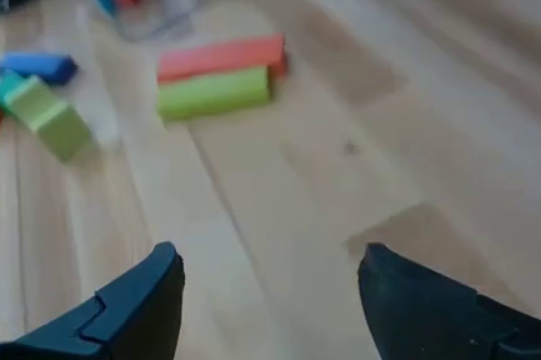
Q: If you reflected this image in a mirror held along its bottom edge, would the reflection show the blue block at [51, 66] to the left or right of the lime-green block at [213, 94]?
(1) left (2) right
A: 1
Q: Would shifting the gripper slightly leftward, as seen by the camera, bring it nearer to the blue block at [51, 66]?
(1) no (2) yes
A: 2
